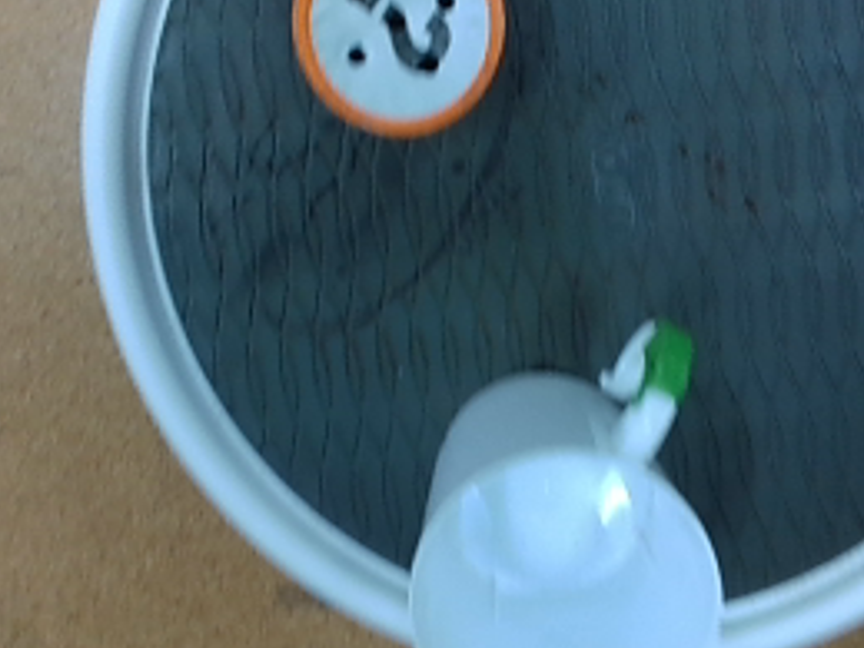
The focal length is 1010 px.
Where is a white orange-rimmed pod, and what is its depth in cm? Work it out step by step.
Position in the image: (397, 8)
Edge pixels: (294, 29), (503, 29)
Span in the image = 503 - 294 = 209 px
Real span ≈ 5.1 cm
Distance from the camera = focal length · real span / span in the image = 1010 · 5.1 / 209 = 24.6 cm
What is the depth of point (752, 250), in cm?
30.3
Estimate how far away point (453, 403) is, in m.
0.313
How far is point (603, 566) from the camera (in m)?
0.303
